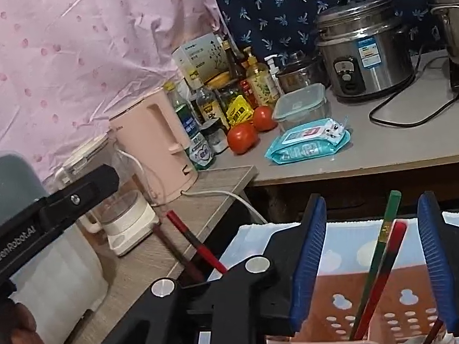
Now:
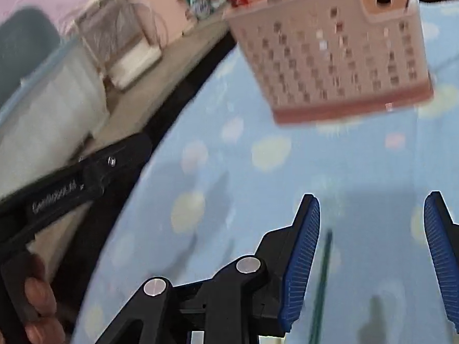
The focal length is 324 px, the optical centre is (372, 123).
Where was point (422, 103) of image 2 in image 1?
out of view
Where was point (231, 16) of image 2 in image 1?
hidden
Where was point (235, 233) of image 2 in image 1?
out of view
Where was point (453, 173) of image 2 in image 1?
out of view
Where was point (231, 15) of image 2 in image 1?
hidden
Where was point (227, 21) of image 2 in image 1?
hidden
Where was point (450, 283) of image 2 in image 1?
on the gripper
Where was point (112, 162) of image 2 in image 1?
moved
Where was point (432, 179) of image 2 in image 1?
out of view
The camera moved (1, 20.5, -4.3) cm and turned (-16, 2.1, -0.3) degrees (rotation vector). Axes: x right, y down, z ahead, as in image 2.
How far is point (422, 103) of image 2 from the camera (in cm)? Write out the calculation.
In image 1: out of view, so can't triangulate
Depth by eye ≈ 32.9 cm
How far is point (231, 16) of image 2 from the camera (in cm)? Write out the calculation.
In image 1: hidden, so can't triangulate
Depth by eye ≈ 27.3 cm
